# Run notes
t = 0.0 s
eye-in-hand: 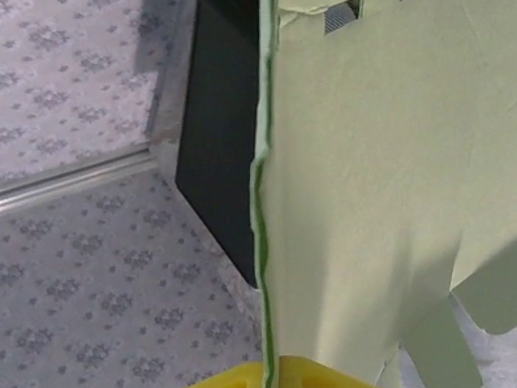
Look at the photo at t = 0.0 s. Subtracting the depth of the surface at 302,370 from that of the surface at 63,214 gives 792 millimetres.
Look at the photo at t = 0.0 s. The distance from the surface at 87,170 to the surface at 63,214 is 88 millimetres.
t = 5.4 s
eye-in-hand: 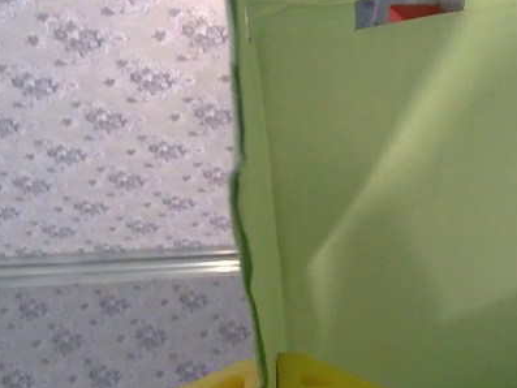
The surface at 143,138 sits 647 millimetres from the camera.
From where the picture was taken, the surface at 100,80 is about 570 millimetres away.
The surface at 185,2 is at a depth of 498 millimetres.
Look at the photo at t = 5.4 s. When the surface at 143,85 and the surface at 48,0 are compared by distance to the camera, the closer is the surface at 48,0.
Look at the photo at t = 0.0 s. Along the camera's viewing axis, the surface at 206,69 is 538 millimetres out.
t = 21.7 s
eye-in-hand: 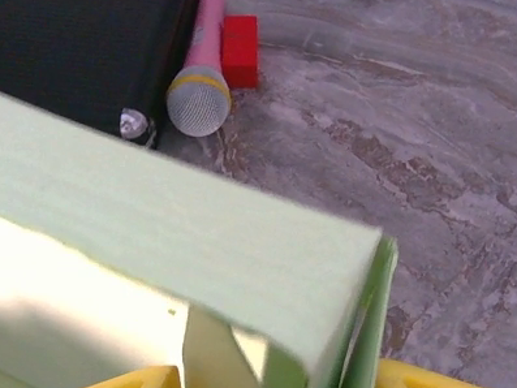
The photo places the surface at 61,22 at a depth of 400 millimetres.
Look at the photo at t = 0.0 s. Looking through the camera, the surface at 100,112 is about 817 millimetres away.
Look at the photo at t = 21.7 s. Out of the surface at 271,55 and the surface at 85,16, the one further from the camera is the surface at 271,55.
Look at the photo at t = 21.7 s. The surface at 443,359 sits 343 millimetres from the camera.
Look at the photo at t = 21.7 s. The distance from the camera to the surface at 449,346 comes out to 347 millimetres.
